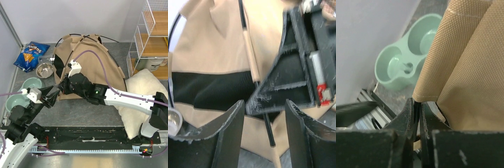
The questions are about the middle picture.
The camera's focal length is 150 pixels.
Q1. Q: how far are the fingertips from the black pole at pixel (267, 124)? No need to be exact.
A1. 5 cm

